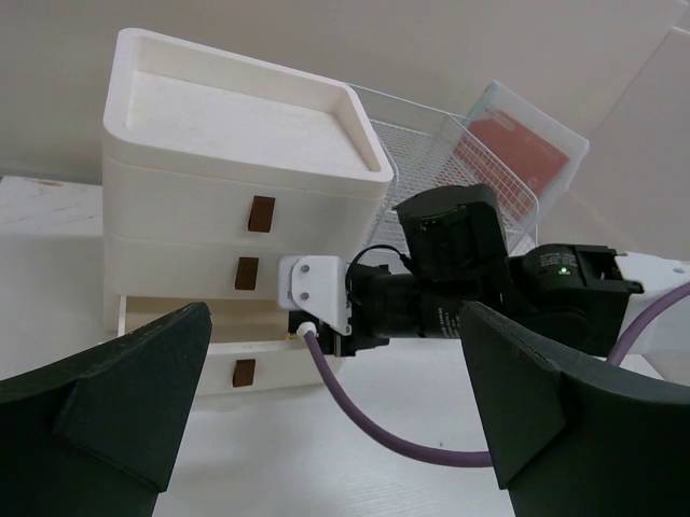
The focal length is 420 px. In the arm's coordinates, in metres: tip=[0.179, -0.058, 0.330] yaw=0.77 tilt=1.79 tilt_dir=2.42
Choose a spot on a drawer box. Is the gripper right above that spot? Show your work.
Drawer box: pixel (250, 329)
Going straight down, the gripper lands: below the picture
Gap right in the picture ≈ -0.017 m
Gap up in the picture ≈ 0.266 m
Picture right, in the arm's axes = (cos(yaw), sin(yaw)) = (cos(0.77), sin(0.77)) = (0.718, 0.696)
Picture up, in the arm's axes = (-sin(yaw), cos(yaw)) = (-0.696, 0.718)
Move = gap right × picture right + gap up × picture up = -0.017 × (0.718, 0.696) + 0.266 × (-0.696, 0.718) = (-0.197, 0.179) m
New position = tip + move = (0.179, -0.058) + (-0.197, 0.179) = (-0.018, 0.121) m
Length of the move = √((-0.197)² + 0.179²) = 0.266 m
Lined up (within 0.02 m)? 0.266 ≥ 0.02, so no
